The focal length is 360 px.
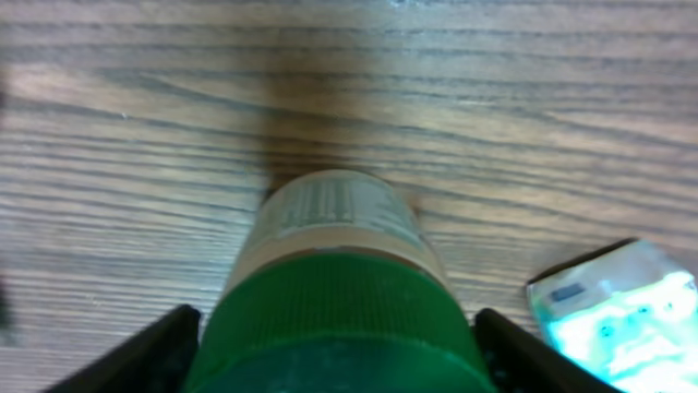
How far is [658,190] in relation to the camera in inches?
5.57

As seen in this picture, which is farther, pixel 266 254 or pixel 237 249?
pixel 237 249

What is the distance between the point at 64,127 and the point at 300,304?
11.7 centimetres

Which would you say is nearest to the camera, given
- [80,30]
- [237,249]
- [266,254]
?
[266,254]

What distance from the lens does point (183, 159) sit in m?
0.130

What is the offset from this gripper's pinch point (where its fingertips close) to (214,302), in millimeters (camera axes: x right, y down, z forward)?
(-58, 12, 60)

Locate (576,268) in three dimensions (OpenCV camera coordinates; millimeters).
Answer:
(98, 31, 149)

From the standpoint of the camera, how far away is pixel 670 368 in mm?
142

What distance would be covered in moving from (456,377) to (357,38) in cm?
10.2

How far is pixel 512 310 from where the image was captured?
0.531 ft

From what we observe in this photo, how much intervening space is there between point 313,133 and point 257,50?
0.109 feet

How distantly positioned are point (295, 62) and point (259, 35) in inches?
0.56

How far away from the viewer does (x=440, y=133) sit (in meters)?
0.130

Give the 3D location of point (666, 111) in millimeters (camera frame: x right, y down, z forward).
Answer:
(119, -31, 130)

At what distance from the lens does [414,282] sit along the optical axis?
7.8 cm

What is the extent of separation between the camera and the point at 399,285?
2.93 inches

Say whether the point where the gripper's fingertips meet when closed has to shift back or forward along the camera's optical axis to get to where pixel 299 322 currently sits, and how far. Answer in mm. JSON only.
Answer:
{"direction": "back", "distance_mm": 32}

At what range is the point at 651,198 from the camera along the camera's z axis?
0.143 meters

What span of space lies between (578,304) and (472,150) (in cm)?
7.4

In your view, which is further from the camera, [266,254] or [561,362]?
[266,254]

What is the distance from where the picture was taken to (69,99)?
0.397 ft

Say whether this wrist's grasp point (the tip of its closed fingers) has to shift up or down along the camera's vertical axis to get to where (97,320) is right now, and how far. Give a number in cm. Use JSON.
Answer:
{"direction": "down", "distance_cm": 2.1}

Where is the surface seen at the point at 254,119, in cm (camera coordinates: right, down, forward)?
(-3.2, -2.7, 12.6)

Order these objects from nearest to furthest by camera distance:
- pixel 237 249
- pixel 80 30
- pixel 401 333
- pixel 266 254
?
pixel 401 333 → pixel 266 254 → pixel 80 30 → pixel 237 249

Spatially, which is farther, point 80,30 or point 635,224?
point 635,224

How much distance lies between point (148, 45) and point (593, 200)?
17.5 cm

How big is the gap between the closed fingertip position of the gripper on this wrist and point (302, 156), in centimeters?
6.3
